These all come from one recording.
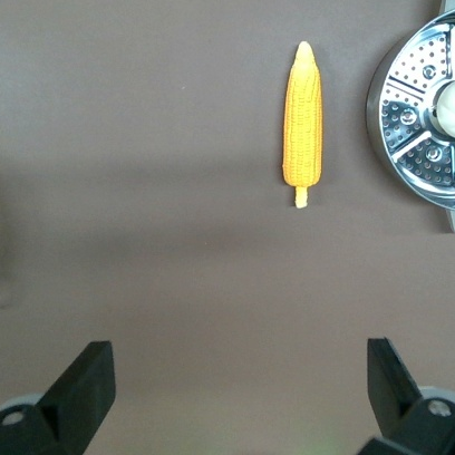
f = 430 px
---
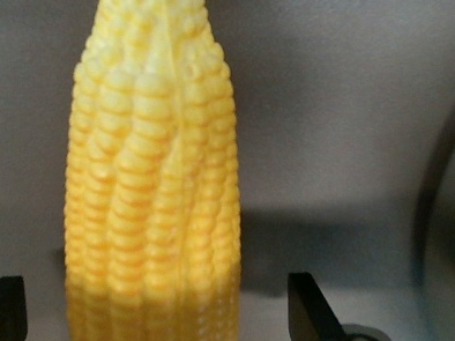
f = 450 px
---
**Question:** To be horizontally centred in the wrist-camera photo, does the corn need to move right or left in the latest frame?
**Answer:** right

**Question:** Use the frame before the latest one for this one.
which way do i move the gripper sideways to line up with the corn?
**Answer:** right

